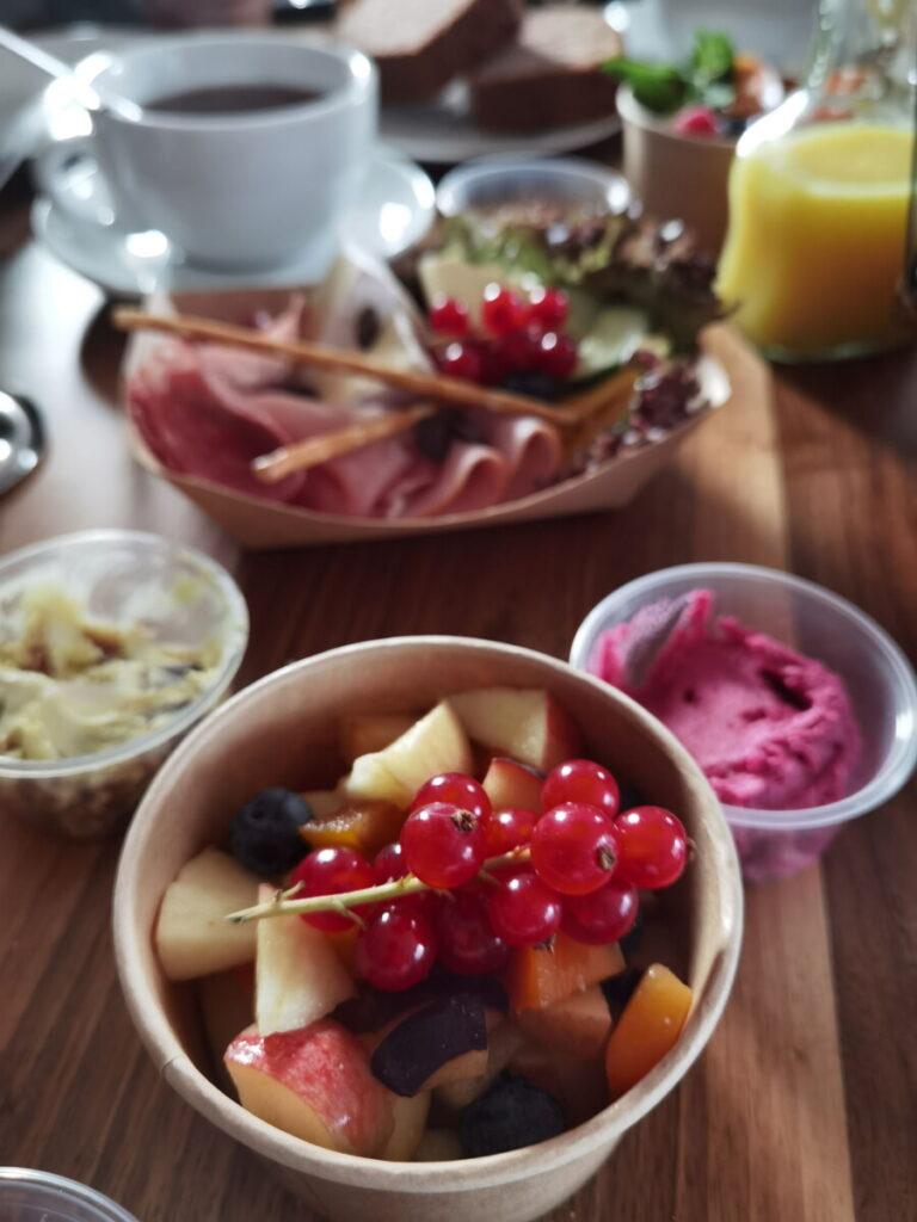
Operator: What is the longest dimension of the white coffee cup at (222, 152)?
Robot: 107mm
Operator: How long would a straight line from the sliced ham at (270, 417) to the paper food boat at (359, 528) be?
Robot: 51mm
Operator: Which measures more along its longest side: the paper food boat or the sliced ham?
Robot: the paper food boat
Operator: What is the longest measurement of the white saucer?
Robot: 125mm
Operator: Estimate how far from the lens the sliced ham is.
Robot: 442mm
